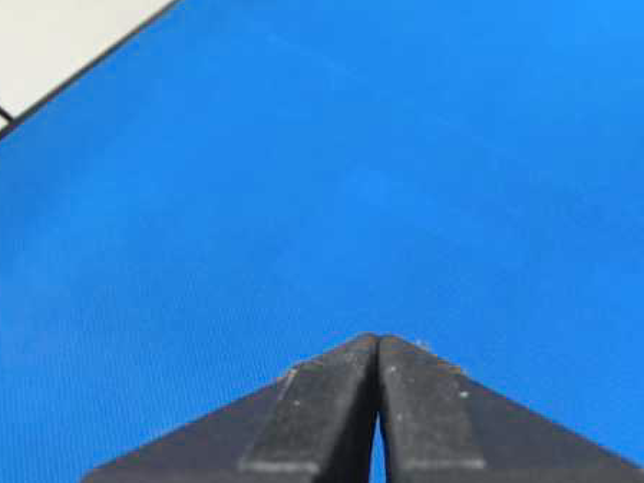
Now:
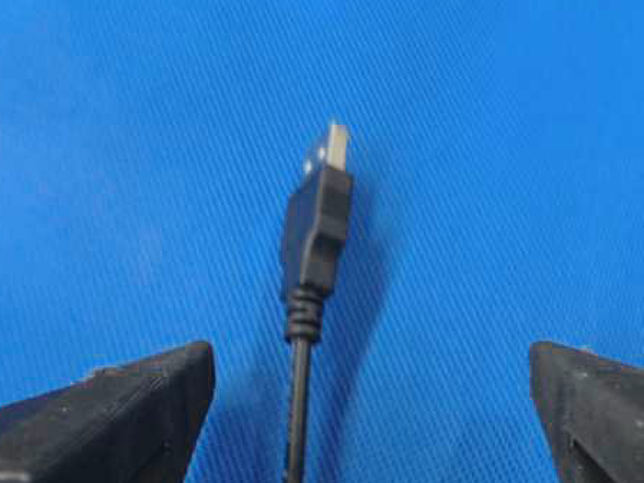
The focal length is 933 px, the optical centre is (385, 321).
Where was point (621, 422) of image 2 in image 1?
on the gripper
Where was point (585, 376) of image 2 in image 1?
on the gripper
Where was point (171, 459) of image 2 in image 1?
on the gripper
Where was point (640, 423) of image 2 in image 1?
on the gripper
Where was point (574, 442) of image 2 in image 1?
on the gripper
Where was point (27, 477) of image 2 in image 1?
on the gripper
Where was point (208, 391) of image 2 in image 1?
on the gripper
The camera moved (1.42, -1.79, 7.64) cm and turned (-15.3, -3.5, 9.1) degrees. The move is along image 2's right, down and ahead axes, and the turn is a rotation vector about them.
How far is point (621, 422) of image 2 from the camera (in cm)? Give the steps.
In image 1: it moves with the camera, so can't triangulate
Estimated depth ≈ 11.4 cm
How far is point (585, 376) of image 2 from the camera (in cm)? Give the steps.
In image 1: it moves with the camera, so can't triangulate
Estimated depth ≈ 12.8 cm
